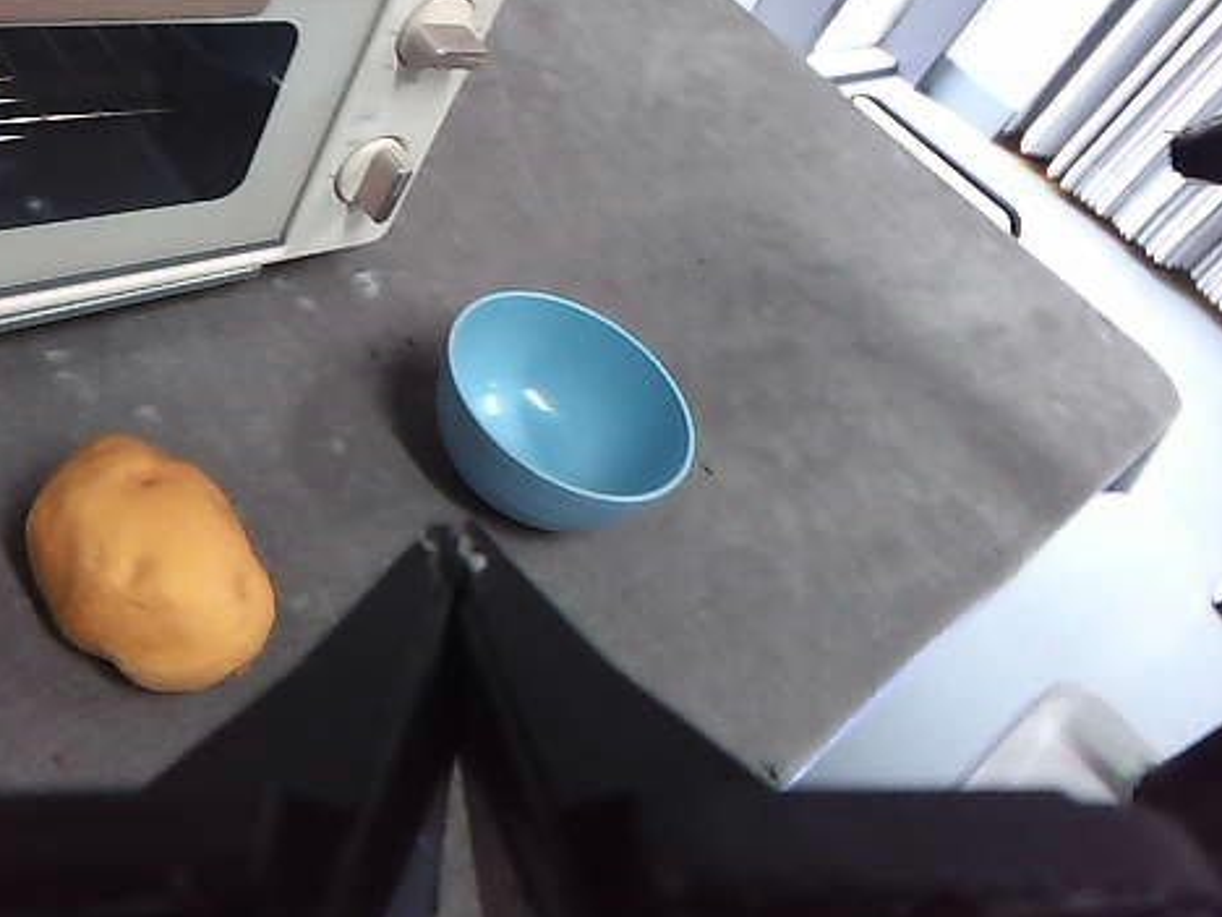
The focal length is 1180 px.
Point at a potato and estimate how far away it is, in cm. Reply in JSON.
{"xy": [152, 576], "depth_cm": 37.1}
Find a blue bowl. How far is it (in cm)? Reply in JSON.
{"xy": [565, 419], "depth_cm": 56.1}
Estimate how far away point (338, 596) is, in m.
0.459
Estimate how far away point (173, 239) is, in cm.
48.9
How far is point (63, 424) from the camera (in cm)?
46.4
